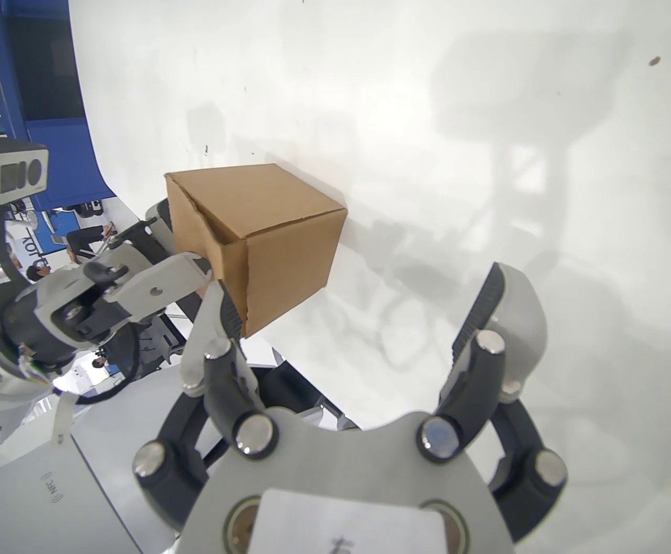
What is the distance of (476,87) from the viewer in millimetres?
107

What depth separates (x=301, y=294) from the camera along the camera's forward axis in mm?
187

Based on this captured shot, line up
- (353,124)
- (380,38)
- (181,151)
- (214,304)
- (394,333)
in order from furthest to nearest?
(181,151) → (394,333) → (353,124) → (380,38) → (214,304)

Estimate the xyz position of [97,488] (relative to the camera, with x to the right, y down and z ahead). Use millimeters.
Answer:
(-292, 264, 252)

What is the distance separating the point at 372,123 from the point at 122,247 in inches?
7.70

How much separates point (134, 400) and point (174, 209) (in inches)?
14.67

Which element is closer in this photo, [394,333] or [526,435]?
[526,435]

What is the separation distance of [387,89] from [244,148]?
13.6cm

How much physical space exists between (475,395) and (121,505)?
44.1cm

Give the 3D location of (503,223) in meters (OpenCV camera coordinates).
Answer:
(0.078, -0.020, 0.121)

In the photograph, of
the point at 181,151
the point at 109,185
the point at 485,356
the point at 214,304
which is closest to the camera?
the point at 485,356

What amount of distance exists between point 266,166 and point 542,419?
248mm

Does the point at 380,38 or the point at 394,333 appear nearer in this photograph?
the point at 380,38

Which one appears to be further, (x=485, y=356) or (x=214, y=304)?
(x=214, y=304)

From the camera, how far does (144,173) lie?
0.36 metres

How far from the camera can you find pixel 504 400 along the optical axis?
0.07 meters

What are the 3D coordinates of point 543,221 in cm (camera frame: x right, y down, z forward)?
(9.0, -2.0, 11.1)

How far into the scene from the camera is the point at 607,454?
128 millimetres

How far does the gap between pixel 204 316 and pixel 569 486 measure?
243 mm

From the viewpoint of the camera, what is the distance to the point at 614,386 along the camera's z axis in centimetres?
11.6

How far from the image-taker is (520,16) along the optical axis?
0.09 metres

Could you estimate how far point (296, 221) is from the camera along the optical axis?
140mm

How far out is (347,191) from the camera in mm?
166
